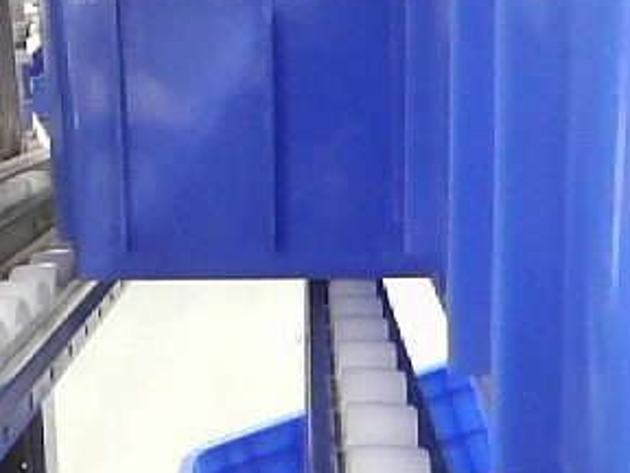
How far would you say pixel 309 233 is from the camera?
51.4 centimetres

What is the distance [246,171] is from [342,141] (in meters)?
0.049

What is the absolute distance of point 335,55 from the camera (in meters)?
0.509

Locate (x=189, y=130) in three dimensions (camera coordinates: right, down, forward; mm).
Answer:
(-59, -50, 507)

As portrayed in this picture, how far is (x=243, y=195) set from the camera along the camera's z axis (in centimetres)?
51.1

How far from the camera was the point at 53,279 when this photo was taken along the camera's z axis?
0.560 metres

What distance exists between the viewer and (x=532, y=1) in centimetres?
19.1

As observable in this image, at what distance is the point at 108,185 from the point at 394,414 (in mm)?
173

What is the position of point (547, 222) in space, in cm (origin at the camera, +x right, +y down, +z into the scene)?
(4.4, -0.3, 20.1)

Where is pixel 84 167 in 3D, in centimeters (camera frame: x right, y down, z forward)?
(-10.8, -3.2, 51.3)

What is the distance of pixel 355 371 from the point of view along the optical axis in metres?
0.558

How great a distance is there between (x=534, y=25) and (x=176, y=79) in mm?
330

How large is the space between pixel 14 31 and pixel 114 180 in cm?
43.5

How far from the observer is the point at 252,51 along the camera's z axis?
0.502m

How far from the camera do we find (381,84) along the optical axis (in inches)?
19.87

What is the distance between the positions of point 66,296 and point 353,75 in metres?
0.199

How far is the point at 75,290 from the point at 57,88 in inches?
4.45

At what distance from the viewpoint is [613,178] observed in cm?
16.1
